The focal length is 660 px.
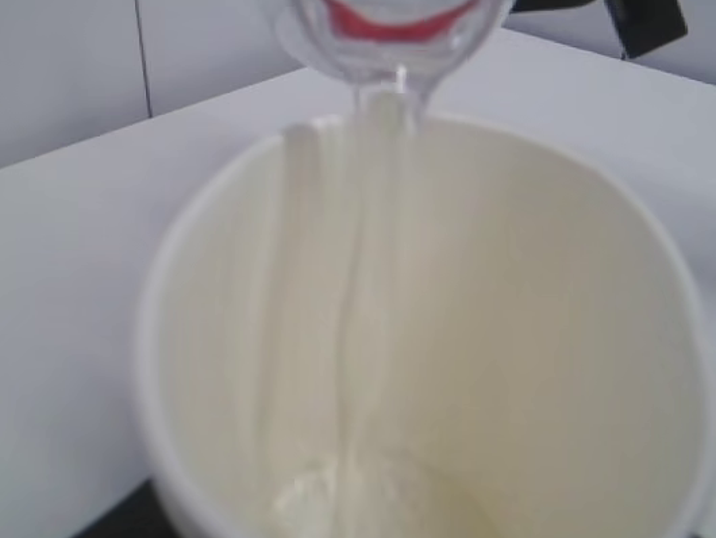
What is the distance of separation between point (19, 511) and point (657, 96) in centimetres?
54.0

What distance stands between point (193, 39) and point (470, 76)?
232mm

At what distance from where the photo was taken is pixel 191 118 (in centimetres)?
43.1

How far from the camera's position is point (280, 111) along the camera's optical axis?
0.453 metres

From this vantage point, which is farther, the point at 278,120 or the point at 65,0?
the point at 278,120

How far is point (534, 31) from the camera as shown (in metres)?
0.701

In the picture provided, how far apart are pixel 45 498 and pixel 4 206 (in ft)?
0.582

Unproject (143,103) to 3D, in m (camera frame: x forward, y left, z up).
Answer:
(0.428, 0.135, 0.105)

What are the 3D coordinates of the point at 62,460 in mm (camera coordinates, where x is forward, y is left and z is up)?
(208, 90, -58)

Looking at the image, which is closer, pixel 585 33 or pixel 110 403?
pixel 110 403

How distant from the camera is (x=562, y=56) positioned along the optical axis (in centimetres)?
63.1

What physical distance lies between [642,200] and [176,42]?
30.4 centimetres

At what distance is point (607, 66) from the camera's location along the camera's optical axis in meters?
0.613

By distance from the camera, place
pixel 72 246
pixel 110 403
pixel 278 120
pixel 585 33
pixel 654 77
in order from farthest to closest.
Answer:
pixel 585 33 → pixel 654 77 → pixel 278 120 → pixel 72 246 → pixel 110 403

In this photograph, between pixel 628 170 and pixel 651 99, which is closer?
pixel 628 170

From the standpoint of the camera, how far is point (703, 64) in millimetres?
596

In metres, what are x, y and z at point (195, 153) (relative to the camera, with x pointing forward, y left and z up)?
(0.390, 0.094, 0.067)

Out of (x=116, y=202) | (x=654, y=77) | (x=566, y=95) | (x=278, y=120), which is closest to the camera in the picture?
(x=116, y=202)

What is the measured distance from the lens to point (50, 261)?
0.957ft

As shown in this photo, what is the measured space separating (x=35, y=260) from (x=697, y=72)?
573 millimetres

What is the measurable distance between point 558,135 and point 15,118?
1.104 feet

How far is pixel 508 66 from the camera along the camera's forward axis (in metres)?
0.587

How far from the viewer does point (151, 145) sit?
39.3 cm
